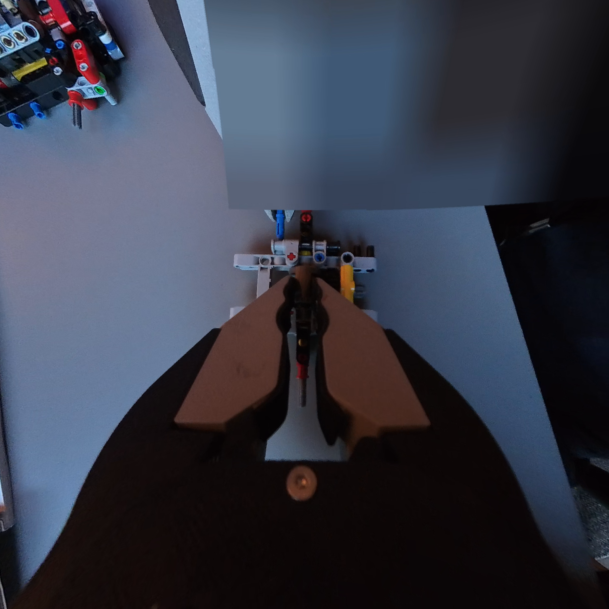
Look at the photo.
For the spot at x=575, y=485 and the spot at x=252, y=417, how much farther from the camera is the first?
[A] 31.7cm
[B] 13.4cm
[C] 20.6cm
C

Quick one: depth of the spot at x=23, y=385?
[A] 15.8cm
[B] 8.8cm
A

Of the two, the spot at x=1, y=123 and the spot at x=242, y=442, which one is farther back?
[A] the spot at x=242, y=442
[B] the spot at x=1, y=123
B

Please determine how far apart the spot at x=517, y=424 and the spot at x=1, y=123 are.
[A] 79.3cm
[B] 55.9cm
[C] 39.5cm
C

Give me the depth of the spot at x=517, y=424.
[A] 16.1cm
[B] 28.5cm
A

